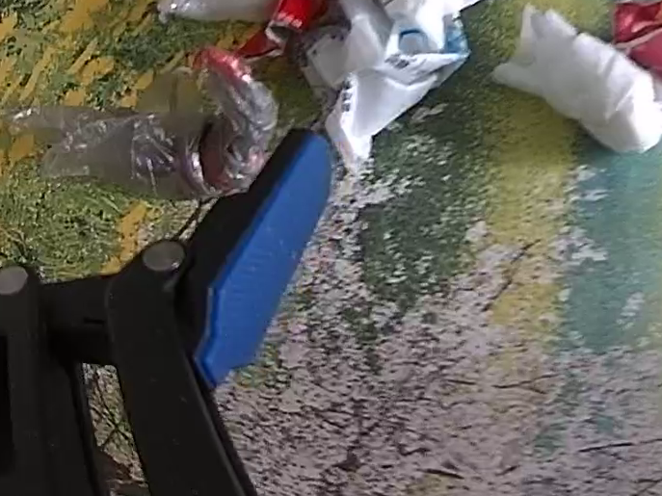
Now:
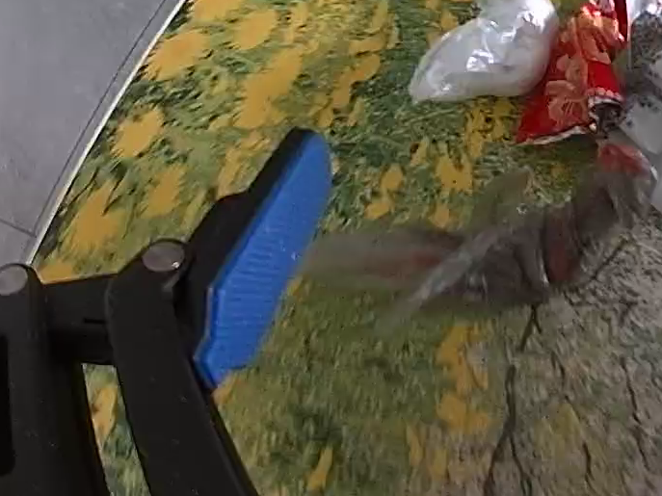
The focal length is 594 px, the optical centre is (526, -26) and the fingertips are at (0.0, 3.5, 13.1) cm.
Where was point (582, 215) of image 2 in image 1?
[223, 121]
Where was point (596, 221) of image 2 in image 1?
[226, 126]
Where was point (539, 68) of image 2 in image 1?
out of view
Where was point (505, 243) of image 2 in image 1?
[163, 132]
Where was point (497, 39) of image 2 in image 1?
out of view
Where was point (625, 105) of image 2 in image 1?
[314, 34]
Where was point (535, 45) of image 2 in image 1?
out of view
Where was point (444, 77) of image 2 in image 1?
out of view
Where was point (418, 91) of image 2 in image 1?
[166, 7]
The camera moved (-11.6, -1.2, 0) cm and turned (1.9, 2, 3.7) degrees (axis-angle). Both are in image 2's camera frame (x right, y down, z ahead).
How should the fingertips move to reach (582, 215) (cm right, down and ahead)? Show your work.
Same point in image 1: (223, 121)
Lens distortion: too large to triangulate
Depth ≈ 16.4 cm
Right of the camera ≈ 1.7 cm
Down from the camera ≈ 7.1 cm
Offset = (right, down, depth) − fingertips = (1.7, 7.1, 16.4) − (0.0, 3.5, 13.1) = (1.7, 3.6, 3.3) cm
Would the fingertips close on that exact spot? no
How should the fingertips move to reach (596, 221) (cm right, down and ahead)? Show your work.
Same point in image 1: (226, 126)
Lens distortion: too large to triangulate
Depth ≈ 16.0 cm
Right of the camera ≈ 2.0 cm
Down from the camera ≈ 7.1 cm
Offset = (right, down, depth) − fingertips = (2.0, 7.1, 16.0) − (0.0, 3.5, 13.1) = (2.0, 3.6, 2.9) cm
Would the fingertips close on that exact spot? no
